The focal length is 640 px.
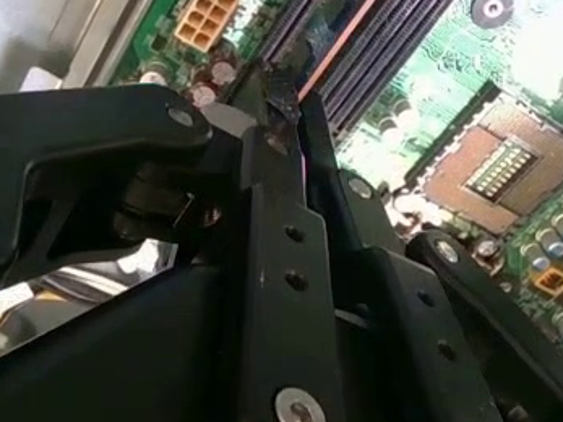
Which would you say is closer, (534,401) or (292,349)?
(292,349)

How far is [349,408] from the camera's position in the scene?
0.080m

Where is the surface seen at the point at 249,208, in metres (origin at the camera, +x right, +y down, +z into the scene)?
(-0.005, -0.001, 0.097)

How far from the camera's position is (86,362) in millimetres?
68

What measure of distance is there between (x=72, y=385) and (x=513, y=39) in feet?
0.521

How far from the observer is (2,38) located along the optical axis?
7.45 inches

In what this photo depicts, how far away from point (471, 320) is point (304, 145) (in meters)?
0.049

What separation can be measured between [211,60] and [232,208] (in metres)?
0.076

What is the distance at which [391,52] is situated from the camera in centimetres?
17.5

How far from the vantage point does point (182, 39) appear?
0.164 metres

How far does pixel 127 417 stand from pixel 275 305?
0.022 meters

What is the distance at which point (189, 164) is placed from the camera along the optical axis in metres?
0.108

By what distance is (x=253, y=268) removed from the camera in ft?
0.275

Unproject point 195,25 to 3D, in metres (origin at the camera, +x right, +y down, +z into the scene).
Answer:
(-0.022, -0.048, 0.161)

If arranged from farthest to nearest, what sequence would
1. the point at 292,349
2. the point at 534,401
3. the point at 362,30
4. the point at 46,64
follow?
the point at 46,64, the point at 362,30, the point at 534,401, the point at 292,349

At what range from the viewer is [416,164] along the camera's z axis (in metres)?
0.204

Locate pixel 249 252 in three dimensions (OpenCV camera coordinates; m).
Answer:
(-0.004, 0.005, 0.087)

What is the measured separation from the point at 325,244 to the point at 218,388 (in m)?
0.033

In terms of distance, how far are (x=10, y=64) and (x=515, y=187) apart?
16.5 cm

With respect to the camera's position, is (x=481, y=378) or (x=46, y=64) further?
(x=46, y=64)

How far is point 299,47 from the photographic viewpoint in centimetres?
17.3

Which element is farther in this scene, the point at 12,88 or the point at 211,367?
the point at 12,88

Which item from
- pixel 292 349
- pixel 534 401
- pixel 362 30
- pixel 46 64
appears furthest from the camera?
pixel 46 64
